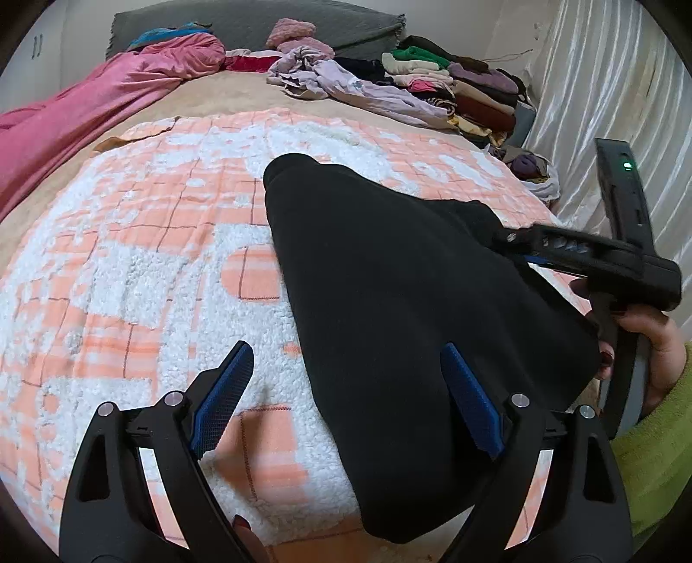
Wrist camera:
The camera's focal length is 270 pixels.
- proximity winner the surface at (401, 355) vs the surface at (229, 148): the surface at (401, 355)
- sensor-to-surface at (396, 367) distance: 123mm
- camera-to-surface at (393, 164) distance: 381mm
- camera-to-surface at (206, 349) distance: 139mm
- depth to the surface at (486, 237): 202mm
